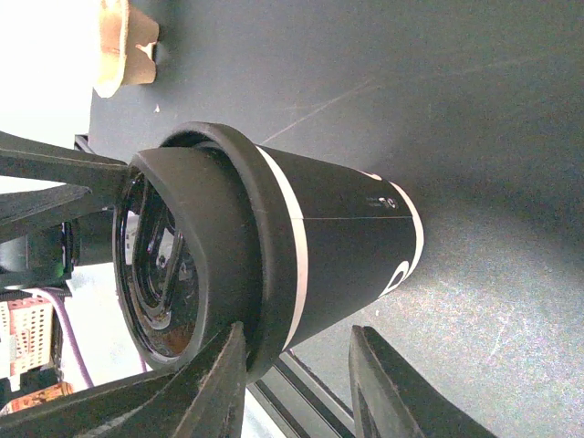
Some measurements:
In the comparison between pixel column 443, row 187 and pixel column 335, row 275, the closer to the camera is pixel column 335, row 275.
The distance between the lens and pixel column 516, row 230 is 14.4 cm.
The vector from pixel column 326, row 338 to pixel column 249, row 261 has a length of 14.9 cm.
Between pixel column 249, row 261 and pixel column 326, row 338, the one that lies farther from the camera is pixel column 326, row 338.
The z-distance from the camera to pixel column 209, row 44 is 30.6 cm.
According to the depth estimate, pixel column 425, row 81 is 16.9 cm from the camera.
